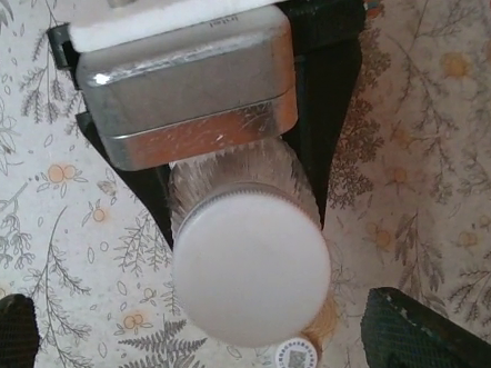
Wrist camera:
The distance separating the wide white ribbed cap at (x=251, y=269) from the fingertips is 1.5 cm.
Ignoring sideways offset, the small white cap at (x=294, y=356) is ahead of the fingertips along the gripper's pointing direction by 13.1 cm.
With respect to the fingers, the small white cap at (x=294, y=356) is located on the right.
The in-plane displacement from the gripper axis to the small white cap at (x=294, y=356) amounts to 6.8 cm right and 17.5 cm down.
